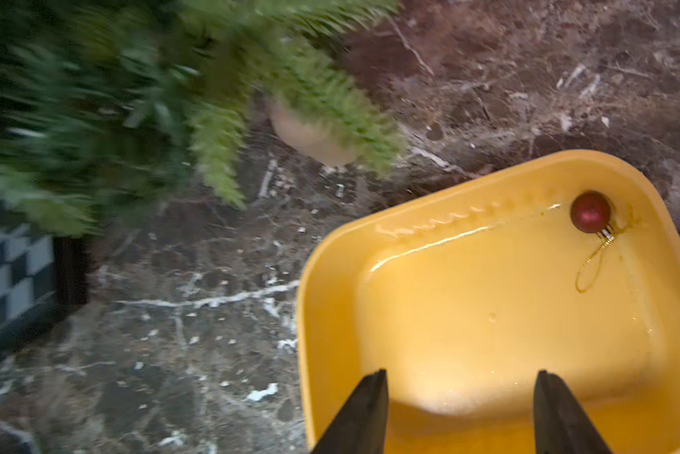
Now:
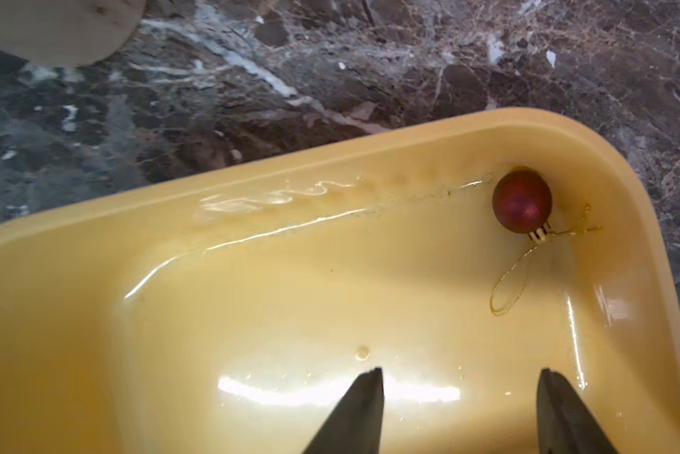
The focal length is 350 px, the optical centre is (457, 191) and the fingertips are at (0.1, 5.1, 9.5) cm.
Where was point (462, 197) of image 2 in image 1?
[551, 215]
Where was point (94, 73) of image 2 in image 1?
[351, 166]
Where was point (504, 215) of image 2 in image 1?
[577, 222]
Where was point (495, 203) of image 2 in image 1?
[571, 215]
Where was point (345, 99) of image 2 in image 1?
[475, 164]
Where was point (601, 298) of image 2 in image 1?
[655, 276]
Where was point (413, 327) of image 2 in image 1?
[525, 301]
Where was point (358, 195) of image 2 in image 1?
[485, 217]
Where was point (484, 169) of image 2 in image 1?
[563, 195]
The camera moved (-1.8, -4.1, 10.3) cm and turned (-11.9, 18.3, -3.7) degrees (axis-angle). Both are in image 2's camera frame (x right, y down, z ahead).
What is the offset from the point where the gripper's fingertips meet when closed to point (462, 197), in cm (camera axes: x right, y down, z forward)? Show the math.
Same point in image 1: (551, 215)
Lens distortion: small
With the camera's turn undone = (551, 215) rotated by (11.9, -18.3, 3.7) degrees = (438, 144)
Shift in y = 144 - 197 = -53 px
Pixels from centre = 144 - 191 = -47 px
Depth = (focal length · move down - pixels from centre · move ahead) / shift = (350 · (-4.1) - (-47) · 10.3) / (-53) = (-1435 - (-484.1)) / (-53) = -950.9 / (-53) = 17.9 cm
Right of the camera = (x - centre x) · depth / focal length = (462 - 457) · 17.9 / 350 = 0.3 cm
Down from the camera = (y - centre y) · depth / focal length = (197 - 191) · 17.9 / 350 = 0.3 cm
From the fingertips = (right, down, depth) - fingertips = (0.3, 0.3, 17.9) - (0.1, 5.1, 9.5) = (0.2, -4.8, 8.4) cm
Between the fingers? no
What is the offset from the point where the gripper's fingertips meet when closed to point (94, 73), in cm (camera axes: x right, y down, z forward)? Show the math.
Same point in image 1: (351, 166)
Lens distortion: small
With the camera's turn undone = (351, 166) rotated by (11.9, -18.3, 3.7) degrees = (207, 66)
Shift in x = 207 - 94 = 113 px
Pixels from centre = 207 - 457 = -250 px
Depth = (focal length · move right - pixels from centre · move ahead) / shift = (350 · (-1.8) - (-250) · 10.3) / 113 = (-630 - (-2575)) / 113 = 1945 / 113 = 17.2 cm
Right of the camera ≈ -17.9 cm
Down from the camera ≈ -5.5 cm
From the fingertips = (right, down, depth) - fingertips = (-17.9, -5.5, 17.2) - (0.1, 5.1, 9.5) = (-18.0, -10.6, 7.7) cm
Between the fingers? no
